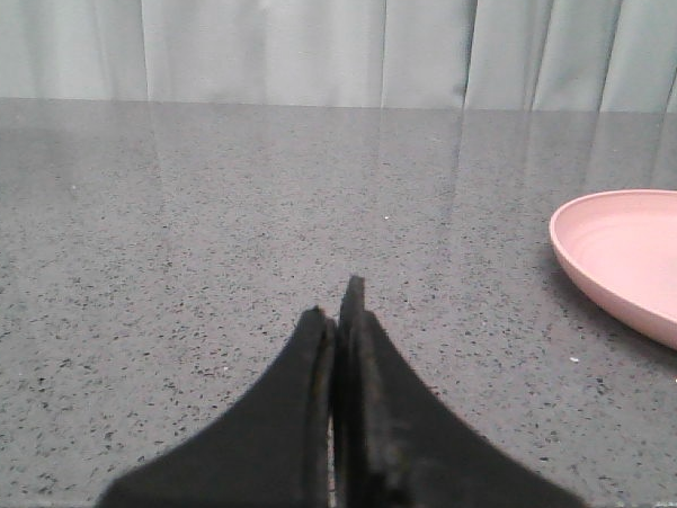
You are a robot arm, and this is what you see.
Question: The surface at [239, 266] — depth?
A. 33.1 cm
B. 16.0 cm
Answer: A. 33.1 cm

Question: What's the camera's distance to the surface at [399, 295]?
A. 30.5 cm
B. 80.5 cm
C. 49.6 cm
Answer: A. 30.5 cm

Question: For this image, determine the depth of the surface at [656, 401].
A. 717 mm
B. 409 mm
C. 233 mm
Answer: C. 233 mm

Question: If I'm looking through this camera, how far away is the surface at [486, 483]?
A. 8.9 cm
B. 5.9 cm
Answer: B. 5.9 cm

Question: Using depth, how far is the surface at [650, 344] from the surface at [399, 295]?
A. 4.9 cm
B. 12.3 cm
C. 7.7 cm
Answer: B. 12.3 cm

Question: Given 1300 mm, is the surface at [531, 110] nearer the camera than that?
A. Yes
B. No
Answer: A. Yes

